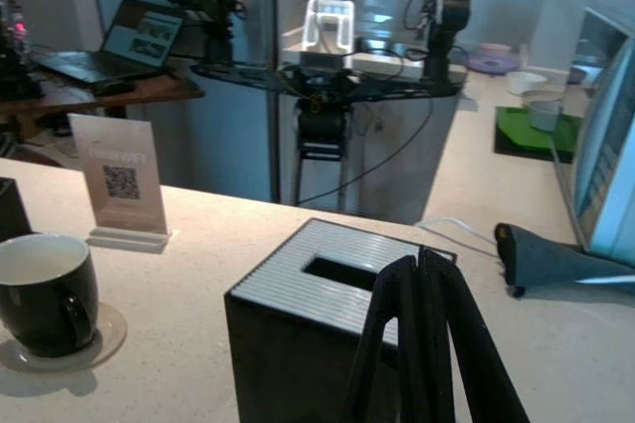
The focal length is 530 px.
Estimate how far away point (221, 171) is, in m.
1.945
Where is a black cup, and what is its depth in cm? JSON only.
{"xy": [40, 293], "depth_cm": 44.8}
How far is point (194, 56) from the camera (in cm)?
156.0
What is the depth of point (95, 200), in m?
0.673
